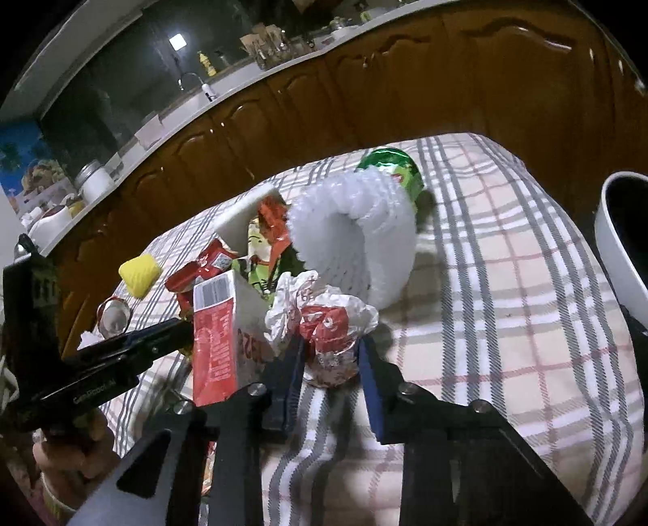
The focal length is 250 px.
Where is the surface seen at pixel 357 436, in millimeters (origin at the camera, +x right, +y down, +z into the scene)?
(15, 80, 108)

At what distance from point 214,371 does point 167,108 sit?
2012mm

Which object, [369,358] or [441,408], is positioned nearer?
[441,408]

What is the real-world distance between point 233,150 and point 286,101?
1.316 feet

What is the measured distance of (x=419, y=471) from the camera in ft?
0.145

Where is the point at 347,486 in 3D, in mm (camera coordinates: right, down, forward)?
(8, 93, 82)

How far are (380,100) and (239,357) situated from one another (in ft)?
3.915

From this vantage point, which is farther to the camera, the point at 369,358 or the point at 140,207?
the point at 140,207

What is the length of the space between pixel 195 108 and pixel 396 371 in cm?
197.9

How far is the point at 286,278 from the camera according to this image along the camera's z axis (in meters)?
0.129

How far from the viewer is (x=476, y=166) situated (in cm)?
19.8

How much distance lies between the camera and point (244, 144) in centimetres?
118.2

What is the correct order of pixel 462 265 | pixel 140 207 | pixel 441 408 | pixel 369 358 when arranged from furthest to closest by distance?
pixel 140 207, pixel 462 265, pixel 369 358, pixel 441 408

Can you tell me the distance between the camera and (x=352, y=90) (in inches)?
40.65

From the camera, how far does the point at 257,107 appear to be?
1.080m

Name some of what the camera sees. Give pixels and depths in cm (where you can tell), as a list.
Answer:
- white foam net sleeve (361, 234)
- white cup (620, 242)
- red-and-white carton (221, 336): 11.9 cm
- green wrapper (391, 166): 19.7 cm

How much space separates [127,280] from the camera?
326mm

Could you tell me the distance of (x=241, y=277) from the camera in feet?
0.456
